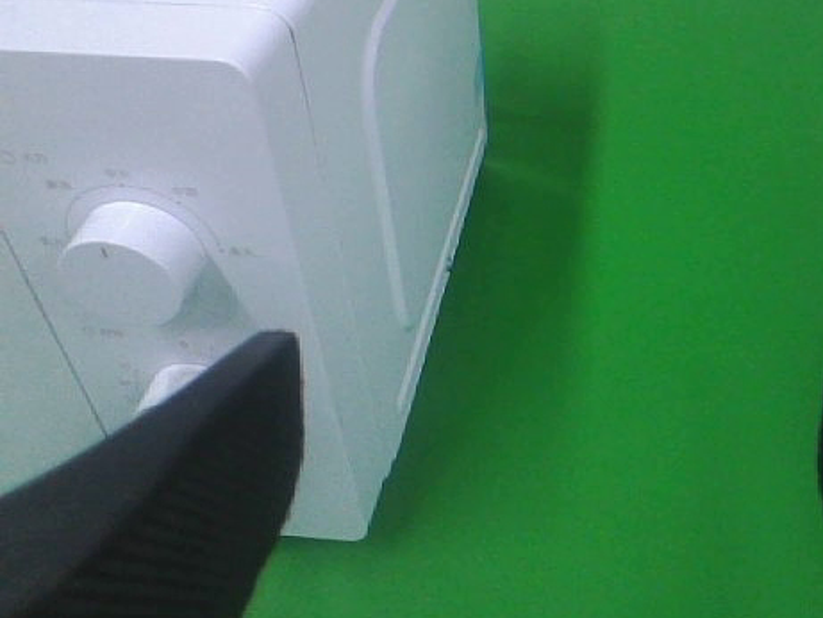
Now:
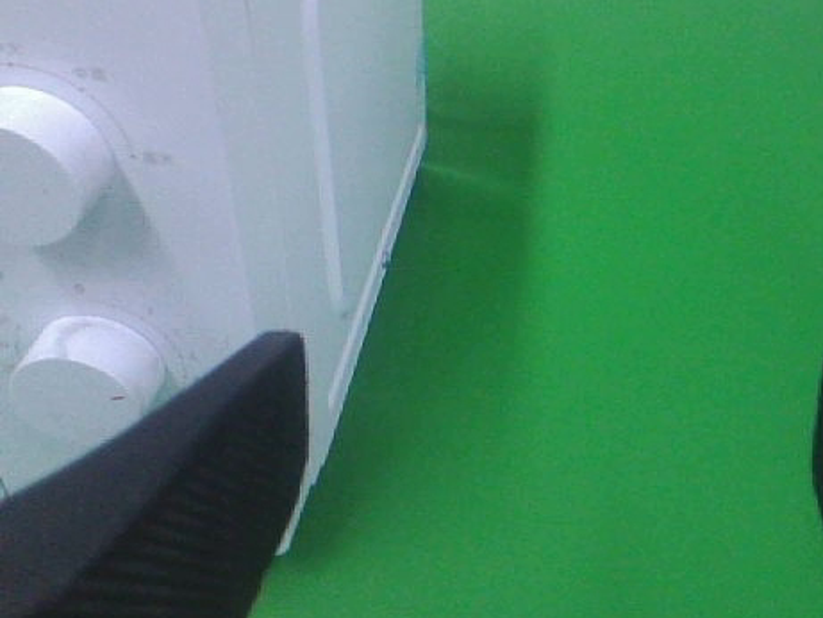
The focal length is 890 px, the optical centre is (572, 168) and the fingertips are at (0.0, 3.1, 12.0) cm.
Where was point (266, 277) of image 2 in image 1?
[335, 331]
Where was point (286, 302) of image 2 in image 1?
[355, 342]
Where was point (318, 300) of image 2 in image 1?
[384, 322]
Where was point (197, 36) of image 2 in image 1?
[268, 164]
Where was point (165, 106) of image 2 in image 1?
[244, 214]
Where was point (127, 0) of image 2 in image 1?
[211, 140]
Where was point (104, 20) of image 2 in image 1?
[193, 154]
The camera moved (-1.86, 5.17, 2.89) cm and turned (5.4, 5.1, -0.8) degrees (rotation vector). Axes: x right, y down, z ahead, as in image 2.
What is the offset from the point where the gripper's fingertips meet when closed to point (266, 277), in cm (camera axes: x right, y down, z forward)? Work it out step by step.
Same point in image 1: (335, 331)
Lens distortion: small
Without the rotation = (335, 331) rotated by (-5.4, -5.1, 0.8) degrees = (238, 422)
Disparity in y = 422 - 277 = 145 px
Pixels from centre = 422 - 168 = 254 px
Depth = (focal length · move down - pixels from centre · move ahead) / disparity = (890 · 5.17 - 254 · 2.89) / 145 = (4601.3 - 734.06) / 145 = 3867.24 / 145 = 26.7 cm
Right of the camera = (x - centre x) · depth / focal length = (266 - 572) · 26.7 / 890 = -9.2 cm
Down from the camera = (y - centre y) · depth / focal length = (277 - 168) · 26.7 / 890 = 3.3 cm
Offset = (right, down, depth) - fingertips = (-9.2, 3.3, 26.7) - (0.0, 3.1, 12.0) = (-9.2, 0.2, 14.7) cm
If I closed now, would that point be between the fingertips? no
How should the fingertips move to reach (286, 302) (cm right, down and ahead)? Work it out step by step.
Same point in image 1: (355, 342)
Lens distortion: small
Without the rotation = (355, 342) rotated by (-5.4, -5.1, 0.8) degrees = (259, 433)
Disparity in y = 433 - 302 = 131 px
Pixels from centre = 433 - 168 = 265 px
Depth = (focal length · move down - pixels from centre · move ahead) / disparity = (890 · 5.17 - 265 · 2.89) / 131 = (4601.3 - 765.85) / 131 = 3835.45 / 131 = 29.3 cm
Right of the camera = (x - centre x) · depth / focal length = (286 - 572) · 29.3 / 890 = -9.4 cm
Down from the camera = (y - centre y) · depth / focal length = (302 - 168) · 29.3 / 890 = 4.4 cm
Offset = (right, down, depth) - fingertips = (-9.4, 4.4, 29.3) - (0.0, 3.1, 12.0) = (-9.4, 1.3, 17.3) cm
If I closed now, would that point be between the fingertips? no
